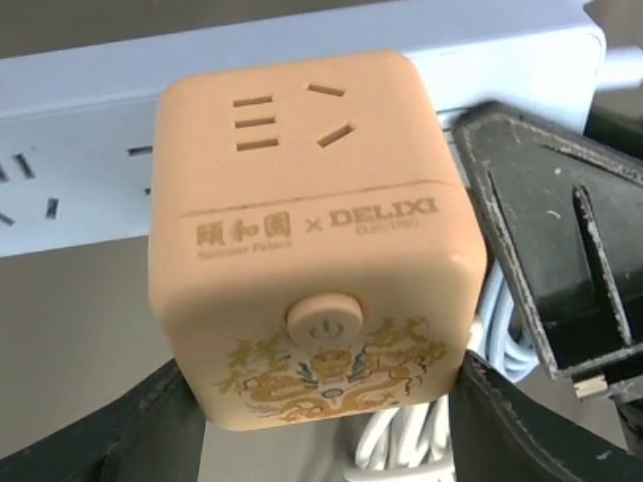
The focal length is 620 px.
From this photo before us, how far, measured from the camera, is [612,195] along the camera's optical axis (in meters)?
0.160

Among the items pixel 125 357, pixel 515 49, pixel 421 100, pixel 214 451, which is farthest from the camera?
pixel 214 451

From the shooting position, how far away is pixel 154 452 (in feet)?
0.328

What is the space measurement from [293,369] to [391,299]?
2.5 centimetres

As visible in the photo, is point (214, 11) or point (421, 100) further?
point (214, 11)

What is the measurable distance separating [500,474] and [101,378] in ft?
0.623

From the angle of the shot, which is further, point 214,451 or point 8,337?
point 214,451

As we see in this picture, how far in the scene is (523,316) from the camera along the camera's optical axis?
0.173 metres

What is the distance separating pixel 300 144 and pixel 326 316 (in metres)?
0.031

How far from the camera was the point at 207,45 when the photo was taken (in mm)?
149

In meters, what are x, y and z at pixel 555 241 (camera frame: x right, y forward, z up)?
(0.063, 0.166, 0.000)

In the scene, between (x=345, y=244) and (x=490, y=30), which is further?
(x=490, y=30)

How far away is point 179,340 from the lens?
0.103 m

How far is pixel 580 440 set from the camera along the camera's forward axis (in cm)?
8.9

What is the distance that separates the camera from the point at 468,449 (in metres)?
0.120

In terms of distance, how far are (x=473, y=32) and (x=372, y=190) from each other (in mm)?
61

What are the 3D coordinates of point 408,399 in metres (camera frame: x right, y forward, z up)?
(0.019, 0.130, -0.034)

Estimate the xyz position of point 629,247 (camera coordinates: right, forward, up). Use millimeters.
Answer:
(84, 168, -2)

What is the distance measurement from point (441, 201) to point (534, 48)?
0.208 feet

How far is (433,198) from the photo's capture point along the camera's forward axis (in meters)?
0.102

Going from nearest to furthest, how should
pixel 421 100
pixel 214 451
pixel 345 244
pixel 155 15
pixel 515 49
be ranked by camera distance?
pixel 345 244 < pixel 421 100 < pixel 515 49 < pixel 155 15 < pixel 214 451

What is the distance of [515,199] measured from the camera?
160 mm
